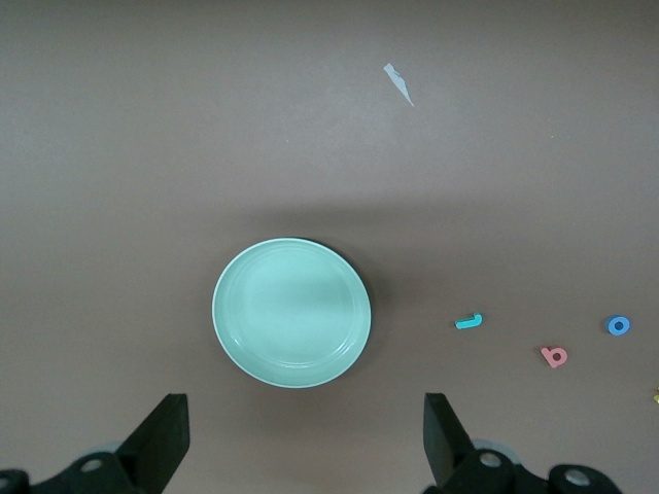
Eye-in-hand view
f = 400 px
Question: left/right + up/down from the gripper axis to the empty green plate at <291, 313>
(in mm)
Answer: The gripper should go 43 mm to the left and 49 mm down.

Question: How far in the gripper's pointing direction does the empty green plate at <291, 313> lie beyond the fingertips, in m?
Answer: 0.349 m more.

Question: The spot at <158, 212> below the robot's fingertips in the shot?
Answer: No.

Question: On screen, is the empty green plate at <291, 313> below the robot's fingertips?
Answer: No.

